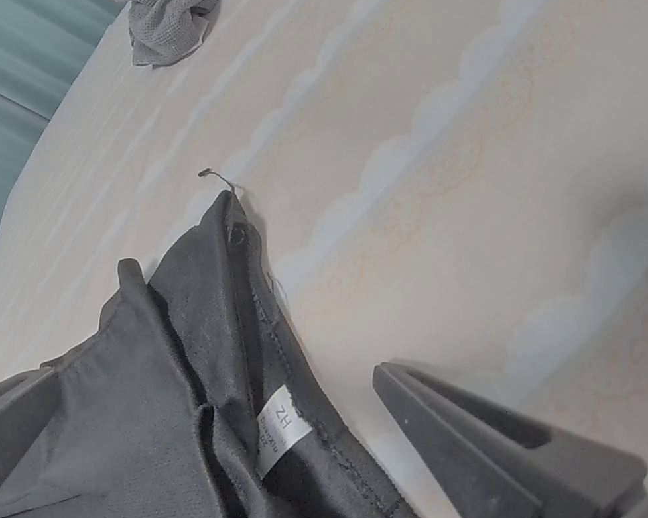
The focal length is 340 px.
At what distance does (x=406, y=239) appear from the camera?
0.119 metres

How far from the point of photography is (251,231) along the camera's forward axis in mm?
152

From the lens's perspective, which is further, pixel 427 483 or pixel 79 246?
pixel 79 246

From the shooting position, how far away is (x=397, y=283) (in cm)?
11.7

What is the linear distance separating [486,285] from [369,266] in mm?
39

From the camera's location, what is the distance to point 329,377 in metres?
0.119

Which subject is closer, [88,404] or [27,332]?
[88,404]

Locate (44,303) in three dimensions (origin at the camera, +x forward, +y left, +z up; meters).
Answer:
(0.315, 0.318, -0.066)

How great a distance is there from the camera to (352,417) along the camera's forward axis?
0.363 ft

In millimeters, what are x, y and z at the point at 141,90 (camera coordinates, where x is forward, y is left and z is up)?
(326, 203, 196)

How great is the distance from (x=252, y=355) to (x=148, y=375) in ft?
0.209

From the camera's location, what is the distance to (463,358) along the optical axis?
0.100 m

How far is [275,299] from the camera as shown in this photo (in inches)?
5.45

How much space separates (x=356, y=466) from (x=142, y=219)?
209 millimetres

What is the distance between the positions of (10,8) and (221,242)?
1.679 meters

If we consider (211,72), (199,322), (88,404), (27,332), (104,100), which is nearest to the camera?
(199,322)

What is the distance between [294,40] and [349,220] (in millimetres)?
130

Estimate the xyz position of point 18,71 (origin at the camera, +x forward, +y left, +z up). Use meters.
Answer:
(0.966, 1.317, 0.826)

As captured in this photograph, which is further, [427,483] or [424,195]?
[424,195]

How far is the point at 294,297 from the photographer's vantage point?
136 mm

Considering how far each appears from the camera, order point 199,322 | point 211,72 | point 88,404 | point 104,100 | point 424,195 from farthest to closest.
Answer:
point 104,100 → point 211,72 → point 88,404 → point 199,322 → point 424,195

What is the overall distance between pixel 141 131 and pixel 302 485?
0.313 meters

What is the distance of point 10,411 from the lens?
0.053 meters
